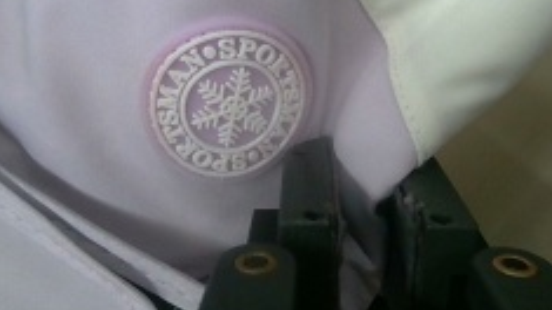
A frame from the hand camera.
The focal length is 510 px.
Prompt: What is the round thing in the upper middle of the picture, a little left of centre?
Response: It is a round badge with a white snowflake in the middle and lettering around the edge.

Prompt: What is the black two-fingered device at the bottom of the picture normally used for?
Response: Gripping and holding things

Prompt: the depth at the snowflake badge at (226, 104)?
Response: About 87 millimetres.

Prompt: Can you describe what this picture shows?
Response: Black gripper fingers are closing around pale lilac fabric that has a round snowflake badge on it, with a white section at the upper right.

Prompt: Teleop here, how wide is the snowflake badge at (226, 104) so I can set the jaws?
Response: Maybe 27 millimetres.

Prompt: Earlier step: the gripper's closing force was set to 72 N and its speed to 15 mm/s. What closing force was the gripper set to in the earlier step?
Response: The closing force was set to 72 N.

